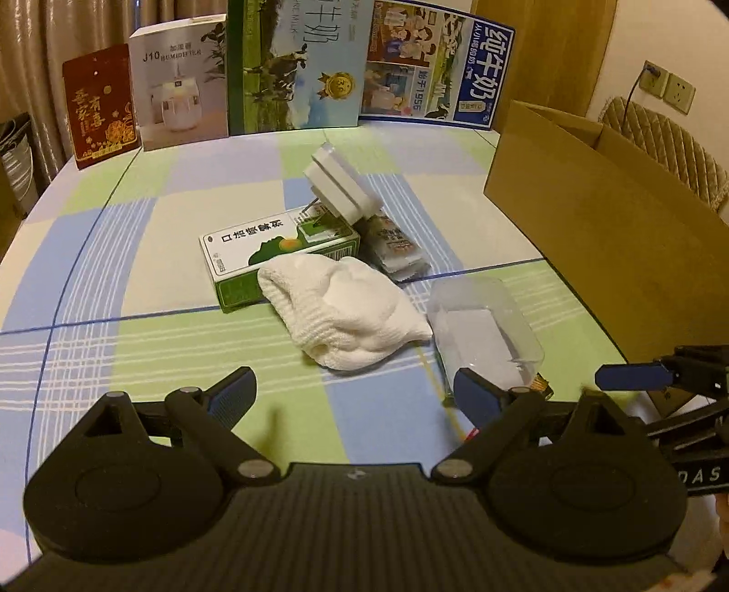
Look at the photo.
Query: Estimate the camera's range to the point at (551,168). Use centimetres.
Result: Looks like 28 centimetres.
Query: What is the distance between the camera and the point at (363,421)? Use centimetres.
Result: It's 19 centimetres away.
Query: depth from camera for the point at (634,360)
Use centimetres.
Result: The depth is 22 centimetres.
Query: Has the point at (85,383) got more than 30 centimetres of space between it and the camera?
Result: no
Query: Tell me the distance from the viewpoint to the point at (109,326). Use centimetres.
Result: Roughly 21 centimetres.
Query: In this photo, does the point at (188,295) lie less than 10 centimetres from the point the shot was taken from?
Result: no
